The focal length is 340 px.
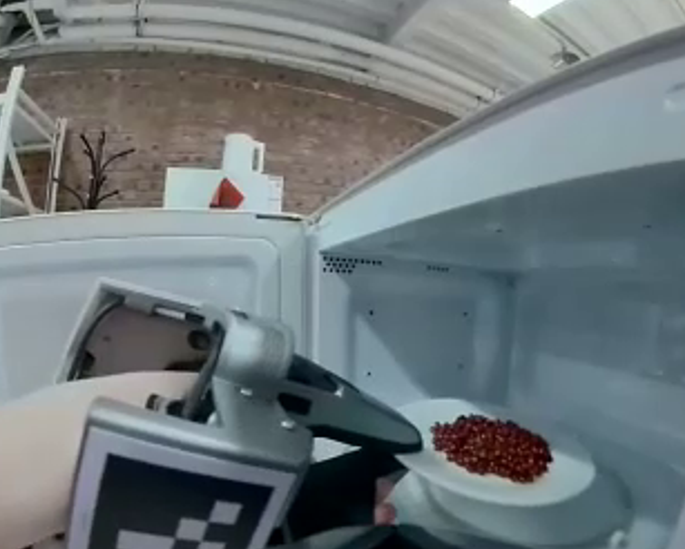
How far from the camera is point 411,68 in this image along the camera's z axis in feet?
6.533

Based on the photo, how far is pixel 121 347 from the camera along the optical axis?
13.4 centimetres

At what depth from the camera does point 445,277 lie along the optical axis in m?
0.317

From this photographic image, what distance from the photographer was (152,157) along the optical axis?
1849mm

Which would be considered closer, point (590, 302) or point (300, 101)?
point (590, 302)

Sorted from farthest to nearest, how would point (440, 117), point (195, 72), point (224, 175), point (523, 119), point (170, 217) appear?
1. point (440, 117)
2. point (195, 72)
3. point (224, 175)
4. point (170, 217)
5. point (523, 119)

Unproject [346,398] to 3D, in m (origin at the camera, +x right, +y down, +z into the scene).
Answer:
(0.001, 0.059, 0.153)

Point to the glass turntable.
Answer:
[641, 514]

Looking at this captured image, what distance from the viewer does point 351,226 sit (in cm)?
20.4

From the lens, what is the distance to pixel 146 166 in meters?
1.835

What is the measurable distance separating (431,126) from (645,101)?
2662 mm

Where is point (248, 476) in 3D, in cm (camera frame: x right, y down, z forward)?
(-2.6, 5.0, 7.5)

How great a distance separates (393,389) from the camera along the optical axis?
0.296 m

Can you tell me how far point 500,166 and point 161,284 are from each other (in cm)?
23.0

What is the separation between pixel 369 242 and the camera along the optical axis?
20.9 centimetres

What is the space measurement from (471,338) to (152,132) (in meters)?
2.154

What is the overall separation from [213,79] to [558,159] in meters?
2.378

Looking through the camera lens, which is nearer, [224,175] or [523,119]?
[523,119]
